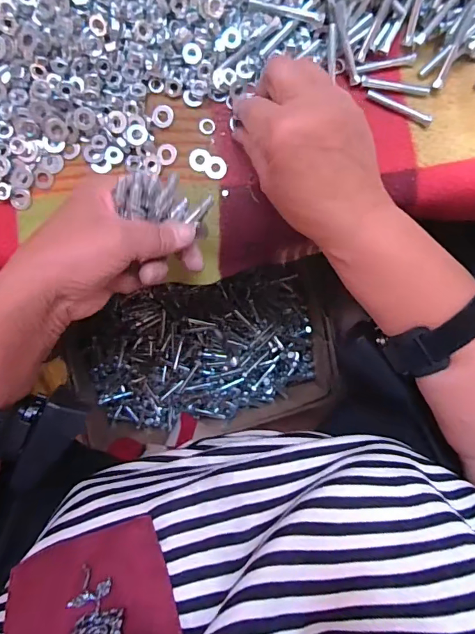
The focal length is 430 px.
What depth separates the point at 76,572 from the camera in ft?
0.805

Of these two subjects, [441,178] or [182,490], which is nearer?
[182,490]

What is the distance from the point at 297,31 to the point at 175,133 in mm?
123

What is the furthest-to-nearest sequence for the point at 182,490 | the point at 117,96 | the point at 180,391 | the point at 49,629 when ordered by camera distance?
the point at 180,391, the point at 117,96, the point at 182,490, the point at 49,629

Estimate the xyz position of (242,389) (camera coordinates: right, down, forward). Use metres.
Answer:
(0.008, 0.115, 0.676)

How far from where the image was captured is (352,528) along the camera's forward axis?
0.259 metres

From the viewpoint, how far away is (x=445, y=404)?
31.4cm

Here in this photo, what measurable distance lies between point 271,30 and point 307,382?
1.770ft

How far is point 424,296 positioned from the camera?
11.58 inches

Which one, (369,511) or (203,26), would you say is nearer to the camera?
(369,511)

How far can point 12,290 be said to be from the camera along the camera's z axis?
24.9cm

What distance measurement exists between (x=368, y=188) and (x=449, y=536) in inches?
8.64

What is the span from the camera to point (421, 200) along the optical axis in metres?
0.364

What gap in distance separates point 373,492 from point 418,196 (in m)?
0.240

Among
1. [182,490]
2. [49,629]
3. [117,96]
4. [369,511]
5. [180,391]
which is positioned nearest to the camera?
[49,629]

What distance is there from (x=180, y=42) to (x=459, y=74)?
230 millimetres

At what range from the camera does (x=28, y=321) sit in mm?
255

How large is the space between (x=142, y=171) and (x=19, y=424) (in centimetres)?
21.4

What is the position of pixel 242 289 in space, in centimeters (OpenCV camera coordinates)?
(0.7, -4.3, 67.1)

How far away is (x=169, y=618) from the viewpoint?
0.232m

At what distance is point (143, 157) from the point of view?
351 millimetres

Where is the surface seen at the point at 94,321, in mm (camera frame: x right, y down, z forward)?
(-219, 7, 655)

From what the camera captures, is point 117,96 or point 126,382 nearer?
point 117,96
